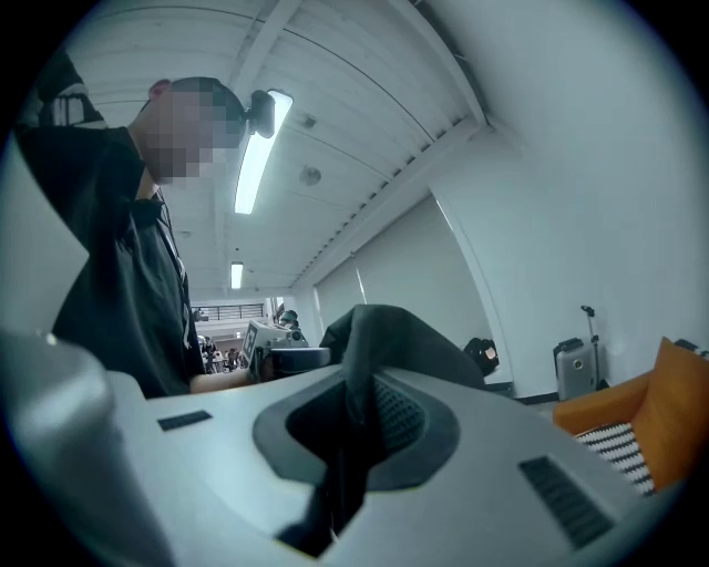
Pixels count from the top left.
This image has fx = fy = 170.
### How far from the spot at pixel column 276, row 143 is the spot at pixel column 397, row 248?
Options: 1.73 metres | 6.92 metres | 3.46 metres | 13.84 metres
1.73 metres

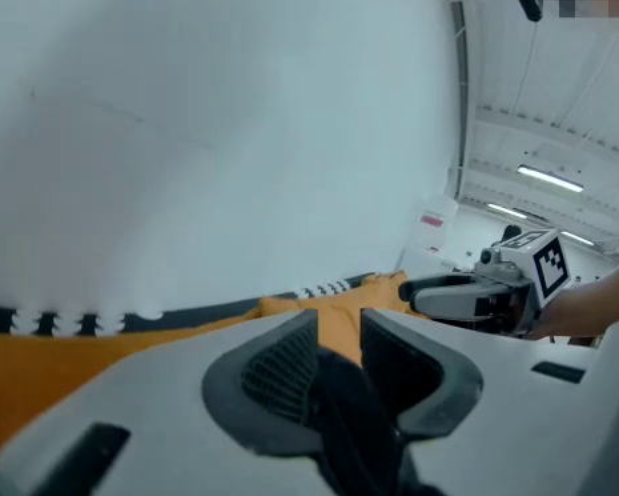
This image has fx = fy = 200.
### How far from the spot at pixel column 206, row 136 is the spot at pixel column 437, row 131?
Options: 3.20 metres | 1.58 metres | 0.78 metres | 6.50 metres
1.58 metres

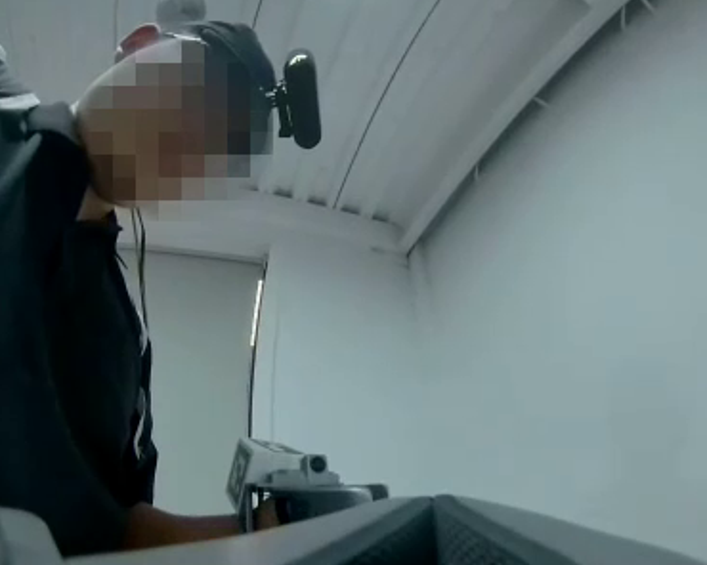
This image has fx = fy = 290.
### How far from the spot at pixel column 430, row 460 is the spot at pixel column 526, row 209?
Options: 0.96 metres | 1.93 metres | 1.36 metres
1.36 metres

